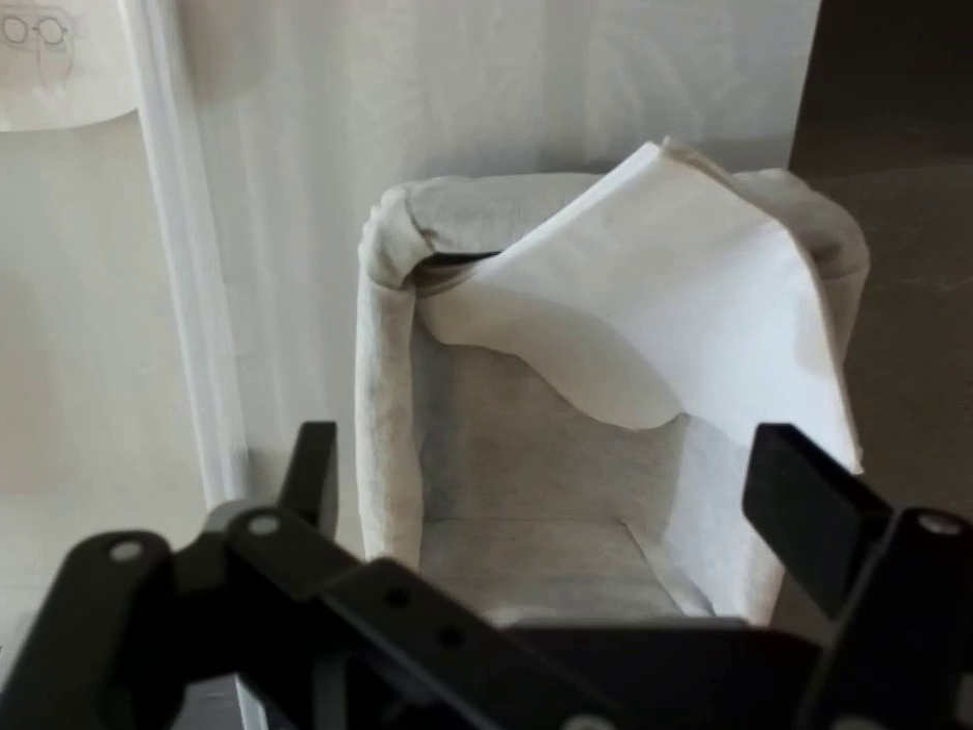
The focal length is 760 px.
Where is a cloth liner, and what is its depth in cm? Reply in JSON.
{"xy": [605, 316], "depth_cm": 27.6}
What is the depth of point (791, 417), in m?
0.26
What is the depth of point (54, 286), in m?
0.32
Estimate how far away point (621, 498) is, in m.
0.35
